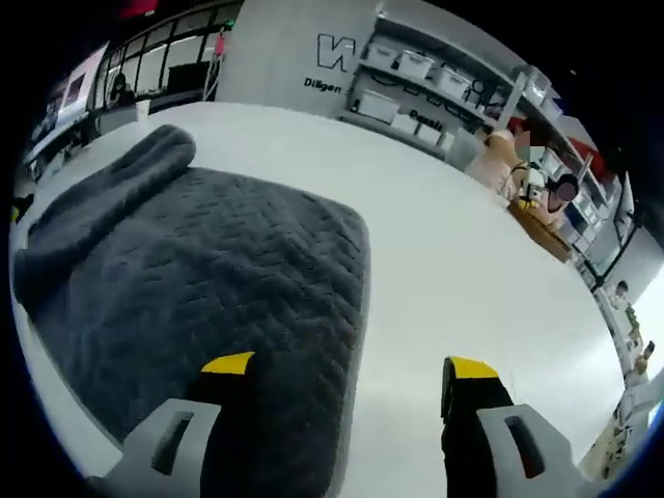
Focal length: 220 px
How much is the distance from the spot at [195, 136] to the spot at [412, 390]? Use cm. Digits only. 38.6
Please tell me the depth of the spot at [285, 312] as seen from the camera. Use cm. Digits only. 12.2
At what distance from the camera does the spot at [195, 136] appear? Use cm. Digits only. 22.2
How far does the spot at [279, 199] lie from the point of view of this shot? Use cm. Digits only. 20.0
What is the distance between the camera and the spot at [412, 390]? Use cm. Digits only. 13.7
